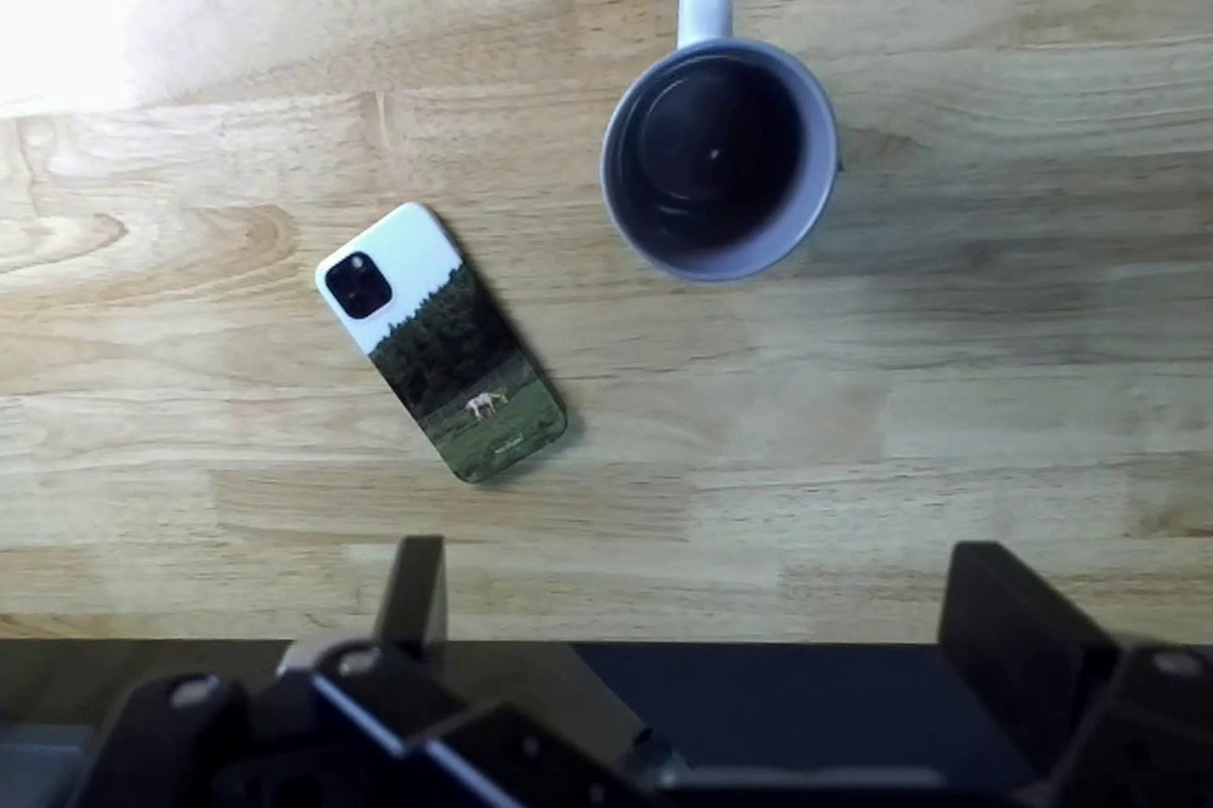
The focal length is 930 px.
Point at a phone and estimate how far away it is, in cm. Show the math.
Position in the image: (404, 294)
Endpoints: (362, 232), (521, 458)
Span in the image = √((521 - 362)² + (458 - 232)²) = 276 px
Physical span ≈ 14.8 cm
Depth = focal length × physical span / span in the image = 930 × 14.8 / 276 = 49.9 cm
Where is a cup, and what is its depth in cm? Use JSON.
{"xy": [720, 135], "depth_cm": 44.0}
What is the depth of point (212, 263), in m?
0.51
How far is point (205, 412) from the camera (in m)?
0.54
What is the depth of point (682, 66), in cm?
37.8
